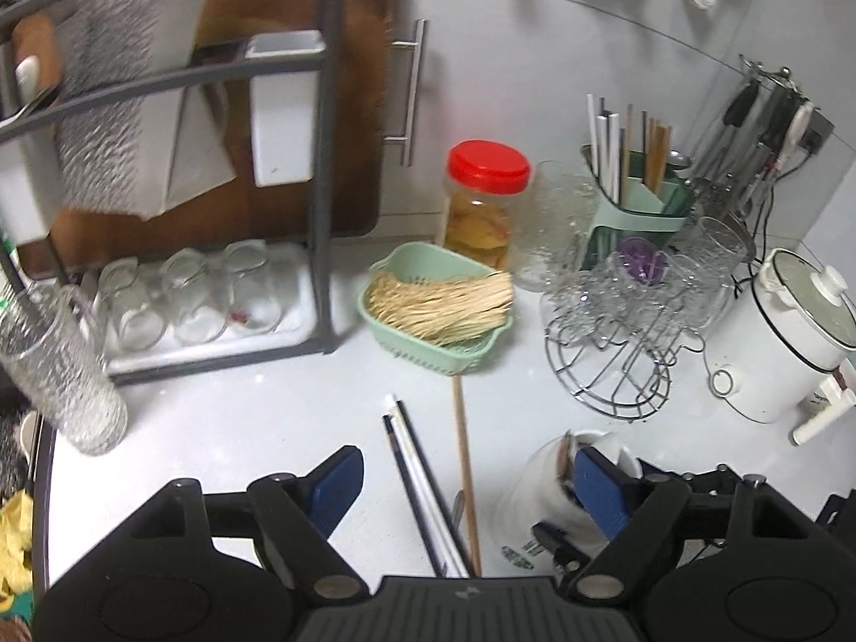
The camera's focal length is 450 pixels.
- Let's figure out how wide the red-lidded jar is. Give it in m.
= 0.076
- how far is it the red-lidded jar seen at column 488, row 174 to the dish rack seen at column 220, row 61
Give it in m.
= 0.289
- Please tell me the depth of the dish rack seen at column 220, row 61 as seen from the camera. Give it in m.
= 0.202
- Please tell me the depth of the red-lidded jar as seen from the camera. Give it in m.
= 0.434
